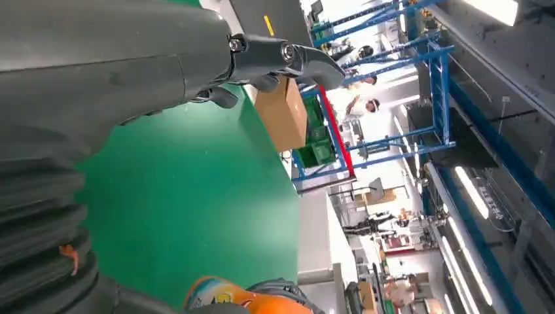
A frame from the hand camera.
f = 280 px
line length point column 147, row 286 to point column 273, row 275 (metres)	0.46
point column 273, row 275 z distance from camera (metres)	0.77
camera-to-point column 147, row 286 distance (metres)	0.37
